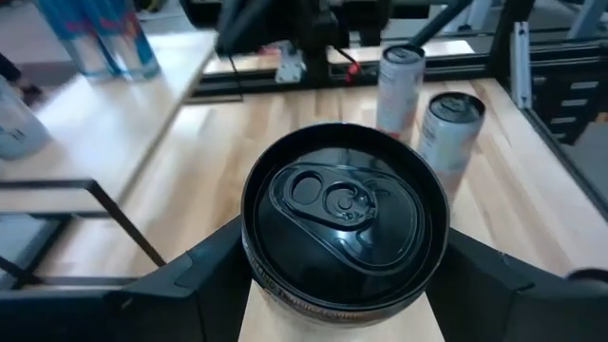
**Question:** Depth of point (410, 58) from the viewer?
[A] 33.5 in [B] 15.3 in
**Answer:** [B] 15.3 in

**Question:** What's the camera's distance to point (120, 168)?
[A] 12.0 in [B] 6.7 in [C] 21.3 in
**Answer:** [A] 12.0 in

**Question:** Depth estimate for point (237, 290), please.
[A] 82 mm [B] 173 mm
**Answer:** [A] 82 mm

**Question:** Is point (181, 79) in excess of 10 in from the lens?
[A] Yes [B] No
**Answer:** [A] Yes

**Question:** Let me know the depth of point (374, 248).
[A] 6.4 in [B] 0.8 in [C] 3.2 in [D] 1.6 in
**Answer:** [C] 3.2 in

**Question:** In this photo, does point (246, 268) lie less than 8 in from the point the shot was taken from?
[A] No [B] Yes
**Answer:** [B] Yes

